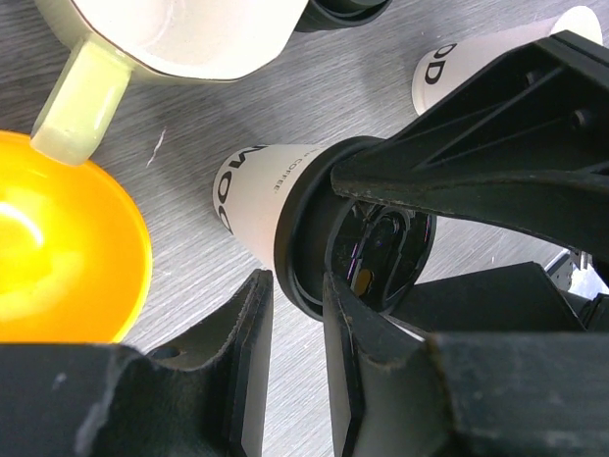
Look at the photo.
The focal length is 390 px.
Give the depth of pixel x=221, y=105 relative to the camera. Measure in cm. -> 23.8 centimetres.
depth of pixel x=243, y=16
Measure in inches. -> 5.5 inches.
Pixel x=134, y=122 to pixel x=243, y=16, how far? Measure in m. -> 0.104 metres.
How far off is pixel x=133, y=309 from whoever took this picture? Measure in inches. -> 7.1 inches.
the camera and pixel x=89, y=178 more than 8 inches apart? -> No.
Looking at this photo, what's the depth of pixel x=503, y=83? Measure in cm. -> 12.7 centimetres.
